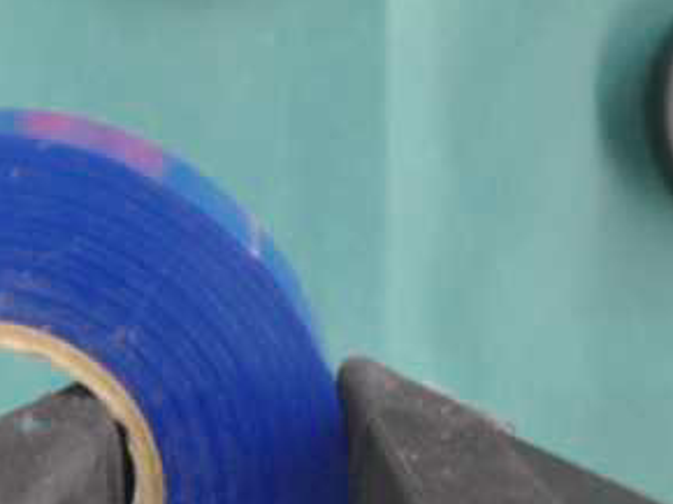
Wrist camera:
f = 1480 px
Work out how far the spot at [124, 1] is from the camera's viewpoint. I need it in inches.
14.5
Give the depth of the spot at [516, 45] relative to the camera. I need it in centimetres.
38.2
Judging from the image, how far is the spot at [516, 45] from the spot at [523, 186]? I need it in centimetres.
3.6
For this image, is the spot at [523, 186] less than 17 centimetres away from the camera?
No
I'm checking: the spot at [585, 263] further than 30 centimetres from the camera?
Yes
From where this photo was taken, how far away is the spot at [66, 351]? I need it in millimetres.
149
